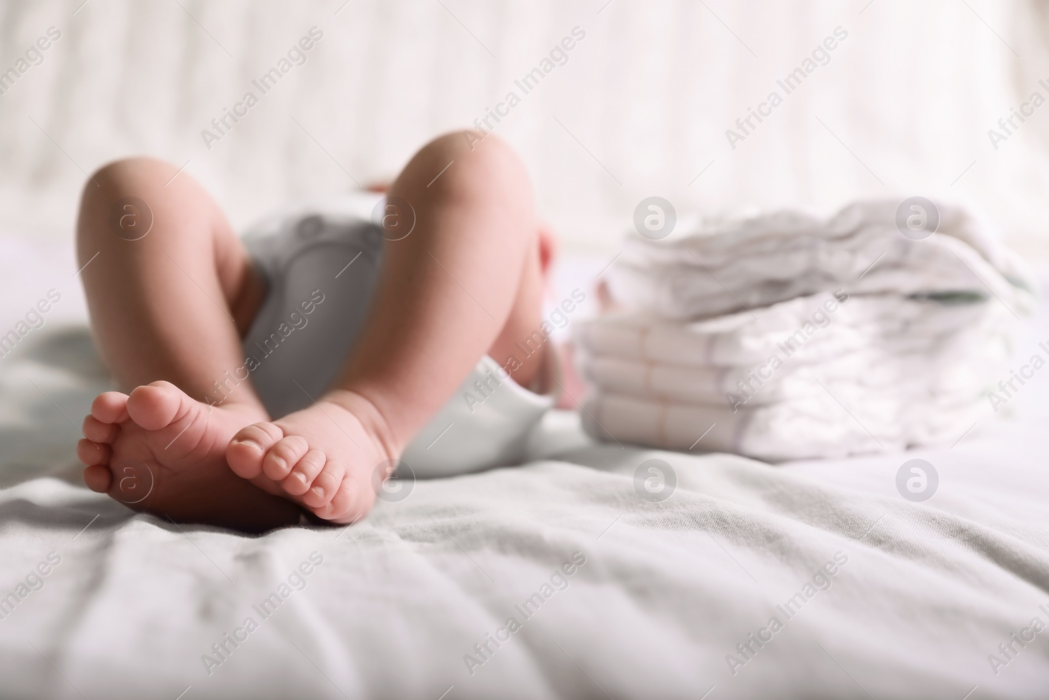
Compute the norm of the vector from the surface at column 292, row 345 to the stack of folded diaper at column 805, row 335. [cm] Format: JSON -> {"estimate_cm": 22.9}
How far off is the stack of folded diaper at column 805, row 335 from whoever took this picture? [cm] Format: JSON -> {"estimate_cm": 48.6}
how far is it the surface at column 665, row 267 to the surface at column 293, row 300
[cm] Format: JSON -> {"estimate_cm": 17.8}
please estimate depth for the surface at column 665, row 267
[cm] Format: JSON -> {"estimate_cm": 53.0}
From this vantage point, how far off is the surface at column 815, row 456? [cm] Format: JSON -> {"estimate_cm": 48.7}
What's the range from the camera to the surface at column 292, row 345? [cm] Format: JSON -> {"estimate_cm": 48.0}
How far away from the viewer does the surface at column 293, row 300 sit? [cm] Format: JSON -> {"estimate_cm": 48.7}
